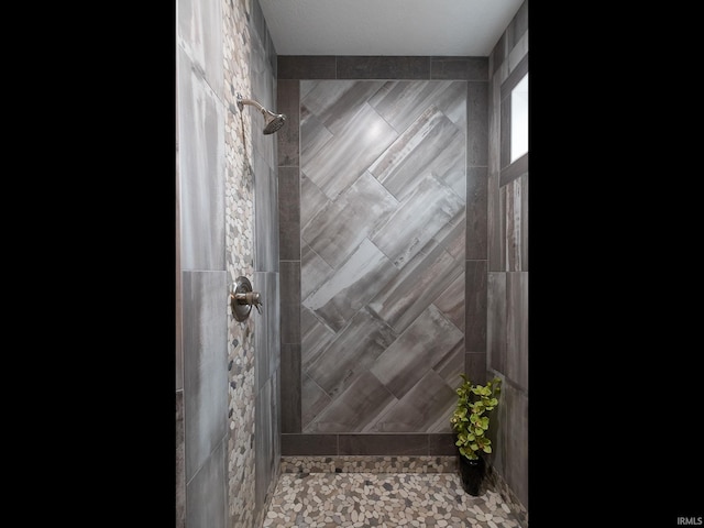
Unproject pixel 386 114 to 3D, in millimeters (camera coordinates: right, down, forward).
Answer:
(192, -824, 2381)

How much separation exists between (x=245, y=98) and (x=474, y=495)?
2.14 meters

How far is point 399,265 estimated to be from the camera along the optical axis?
2.38m

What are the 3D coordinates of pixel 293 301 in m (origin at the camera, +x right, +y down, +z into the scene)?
(-0.33, 0.21, 2.40)

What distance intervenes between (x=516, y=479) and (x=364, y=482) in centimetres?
78

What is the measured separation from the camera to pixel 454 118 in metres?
2.38

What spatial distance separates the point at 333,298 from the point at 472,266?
2.59 ft

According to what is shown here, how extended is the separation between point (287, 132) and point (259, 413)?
1.47m

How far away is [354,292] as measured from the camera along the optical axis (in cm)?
239

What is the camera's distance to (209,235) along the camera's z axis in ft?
3.70

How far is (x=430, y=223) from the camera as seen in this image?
2.38m

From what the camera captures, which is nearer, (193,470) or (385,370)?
(193,470)

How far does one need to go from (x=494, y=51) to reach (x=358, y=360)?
1826mm

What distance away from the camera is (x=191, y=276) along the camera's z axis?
101cm

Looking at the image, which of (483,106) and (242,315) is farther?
(483,106)

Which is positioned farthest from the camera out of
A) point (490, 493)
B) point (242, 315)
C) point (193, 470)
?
point (490, 493)

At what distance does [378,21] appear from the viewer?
205cm

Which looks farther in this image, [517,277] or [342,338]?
[342,338]

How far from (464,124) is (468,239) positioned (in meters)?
0.63

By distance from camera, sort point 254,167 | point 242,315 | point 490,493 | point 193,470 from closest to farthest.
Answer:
point 193,470
point 242,315
point 254,167
point 490,493

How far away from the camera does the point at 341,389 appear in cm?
241

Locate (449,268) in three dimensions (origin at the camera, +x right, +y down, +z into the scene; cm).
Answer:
(54, 3, 239)

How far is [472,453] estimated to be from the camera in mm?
2176
